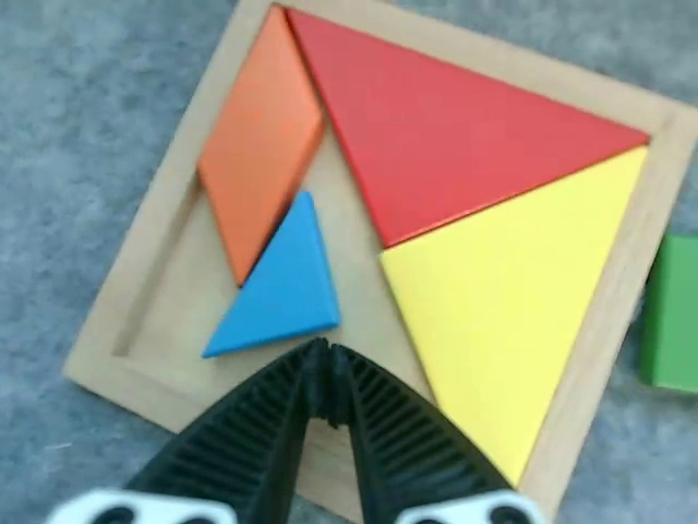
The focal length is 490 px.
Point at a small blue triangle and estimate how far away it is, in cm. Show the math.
Pixel: (287, 299)
Endpoints: (252, 272), (337, 324)
Apparent size = sqrt((337 - 252)**2 + (324 - 272)**2) = 100 px
Real size ~ 2.5 cm
Depth = focal length * real size / apparent size = 490 * 2.5 / 100 = 12.2 cm
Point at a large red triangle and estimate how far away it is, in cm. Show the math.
Pixel: (444, 141)
Endpoints: (412, 235), (469, 70)
Apparent size = sqrt((469 - 412)**2 + (235 - 70)**2) = 175 px
Real size ~ 4.4 cm
Depth = focal length * real size / apparent size = 490 * 4.4 / 175 = 12.3 cm
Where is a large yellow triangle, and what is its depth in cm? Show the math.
Pixel: (493, 289)
Endpoints: (400, 244), (583, 316)
Apparent size = sqrt((583 - 400)**2 + (316 - 244)**2) = 197 px
Real size ~ 4.5 cm
Depth = focal length * real size / apparent size = 490 * 4.5 / 197 = 11.2 cm
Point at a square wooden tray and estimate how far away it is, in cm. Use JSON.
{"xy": [168, 289], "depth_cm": 13.0}
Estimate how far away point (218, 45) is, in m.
0.14
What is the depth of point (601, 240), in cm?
11.6
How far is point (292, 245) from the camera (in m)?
0.12
